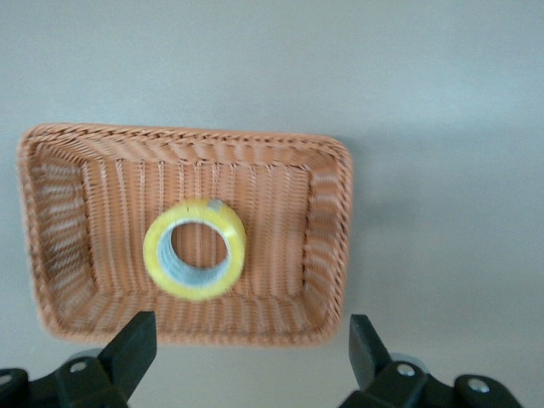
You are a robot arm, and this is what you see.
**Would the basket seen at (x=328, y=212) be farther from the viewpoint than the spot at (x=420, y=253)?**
No

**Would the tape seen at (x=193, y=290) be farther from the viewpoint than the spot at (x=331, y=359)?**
No

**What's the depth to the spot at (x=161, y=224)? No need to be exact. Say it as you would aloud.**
Three hundred sixty millimetres

